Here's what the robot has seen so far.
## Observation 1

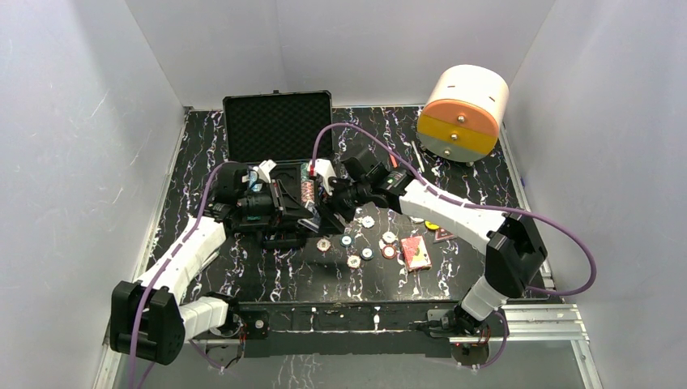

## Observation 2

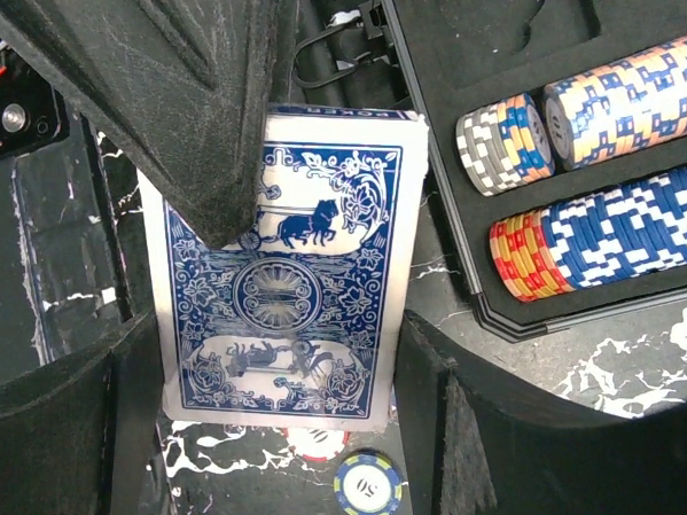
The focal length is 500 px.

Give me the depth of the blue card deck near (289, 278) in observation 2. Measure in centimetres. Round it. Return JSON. {"result_cm": 12}
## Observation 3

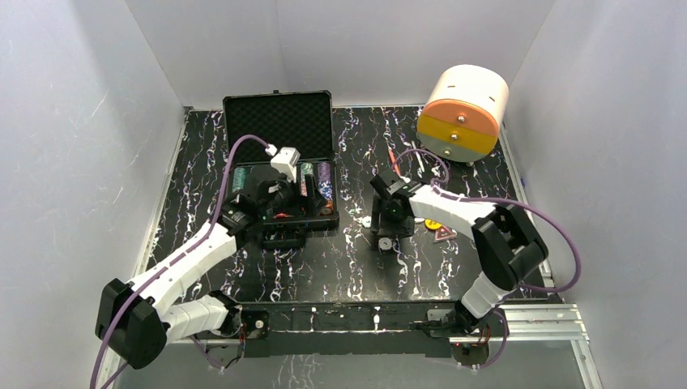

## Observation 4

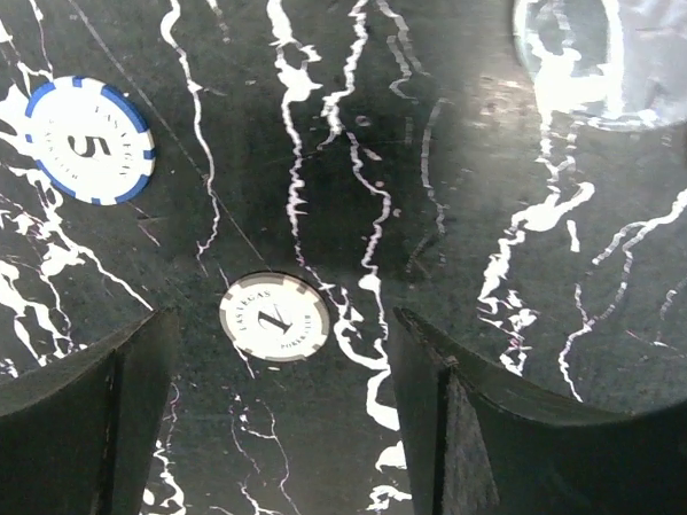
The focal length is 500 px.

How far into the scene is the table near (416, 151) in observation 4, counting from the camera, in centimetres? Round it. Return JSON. {"result_cm": 14}
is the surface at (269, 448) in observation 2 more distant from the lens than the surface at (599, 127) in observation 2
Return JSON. {"result": true}
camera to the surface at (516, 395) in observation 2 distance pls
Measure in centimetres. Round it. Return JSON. {"result_cm": 8}
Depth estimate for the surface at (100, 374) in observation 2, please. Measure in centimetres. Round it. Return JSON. {"result_cm": 9}
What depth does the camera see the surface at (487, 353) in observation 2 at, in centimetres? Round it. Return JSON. {"result_cm": 29}
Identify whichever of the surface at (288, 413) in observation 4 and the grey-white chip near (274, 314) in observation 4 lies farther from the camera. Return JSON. {"result": "surface at (288, 413) in observation 4"}
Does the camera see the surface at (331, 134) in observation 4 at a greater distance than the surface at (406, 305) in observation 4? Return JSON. {"result": false}
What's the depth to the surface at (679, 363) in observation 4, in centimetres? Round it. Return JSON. {"result_cm": 18}
